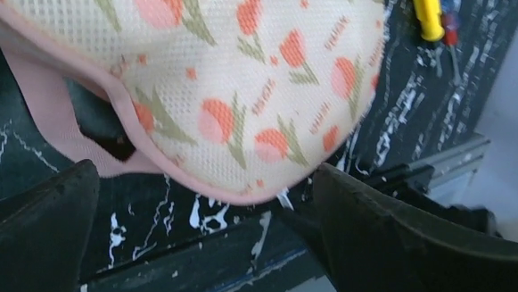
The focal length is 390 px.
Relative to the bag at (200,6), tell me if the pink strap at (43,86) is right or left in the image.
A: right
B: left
B
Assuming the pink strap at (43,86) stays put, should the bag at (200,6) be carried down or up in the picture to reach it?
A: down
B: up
A
